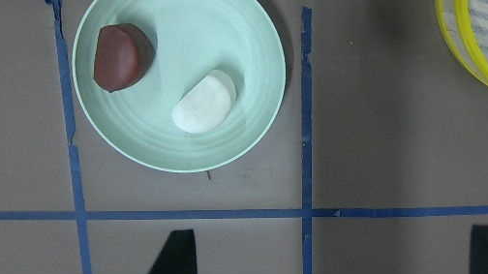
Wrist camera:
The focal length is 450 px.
Q: To protect a centred gripper from the brown bun seen at (121, 57), on which side should a bumper pad go, left or right?
A: left
Q: If the picture were rotated 270 degrees clockwise, would the white bun seen at (206, 101) appear below or above the brown bun seen at (121, 57)?
A: above
Q: Moving your eyes downward from the top of the picture, which do you hit first: the white bun seen at (206, 101) or the brown bun seen at (121, 57)?
A: the brown bun
